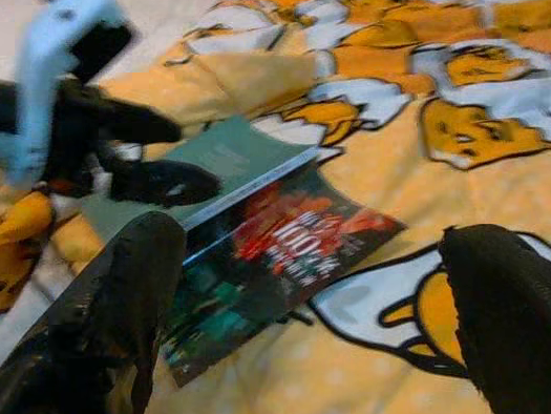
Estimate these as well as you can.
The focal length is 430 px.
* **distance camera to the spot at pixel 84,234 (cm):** 38.5
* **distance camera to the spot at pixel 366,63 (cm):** 57.5
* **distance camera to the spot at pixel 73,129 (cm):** 23.6
